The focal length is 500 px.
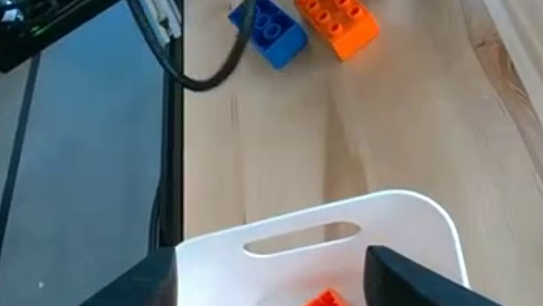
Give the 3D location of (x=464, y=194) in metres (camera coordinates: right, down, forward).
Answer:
(0.099, 0.022, 0.269)

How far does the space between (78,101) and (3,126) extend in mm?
519

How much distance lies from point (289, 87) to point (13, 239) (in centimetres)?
178.8

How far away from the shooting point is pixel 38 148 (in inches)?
79.37

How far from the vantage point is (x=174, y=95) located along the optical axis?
425 mm

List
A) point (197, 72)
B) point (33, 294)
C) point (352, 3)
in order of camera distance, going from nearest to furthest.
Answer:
point (352, 3) → point (197, 72) → point (33, 294)

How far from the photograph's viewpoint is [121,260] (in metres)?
1.484

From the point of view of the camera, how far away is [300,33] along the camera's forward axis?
0.366 metres

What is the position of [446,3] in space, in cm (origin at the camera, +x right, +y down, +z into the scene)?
(10.9, -9.4, 33.5)

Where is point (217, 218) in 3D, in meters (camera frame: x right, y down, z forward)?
(-0.037, 0.044, 0.339)

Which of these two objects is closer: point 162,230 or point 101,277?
point 162,230

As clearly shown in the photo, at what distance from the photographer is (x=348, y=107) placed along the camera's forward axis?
1.091ft

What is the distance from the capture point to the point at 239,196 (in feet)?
1.110

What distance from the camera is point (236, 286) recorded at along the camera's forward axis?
263 millimetres

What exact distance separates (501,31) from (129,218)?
1404mm

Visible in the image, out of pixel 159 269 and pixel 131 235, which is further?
pixel 131 235

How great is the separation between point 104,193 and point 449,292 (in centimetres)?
170.5

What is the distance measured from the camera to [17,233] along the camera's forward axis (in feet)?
5.941

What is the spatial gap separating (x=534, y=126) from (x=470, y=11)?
90mm

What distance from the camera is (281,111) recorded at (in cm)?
35.8

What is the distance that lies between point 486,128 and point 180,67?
25.6cm

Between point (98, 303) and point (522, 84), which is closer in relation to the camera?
point (98, 303)

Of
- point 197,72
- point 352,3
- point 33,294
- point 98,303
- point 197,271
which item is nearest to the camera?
point 98,303
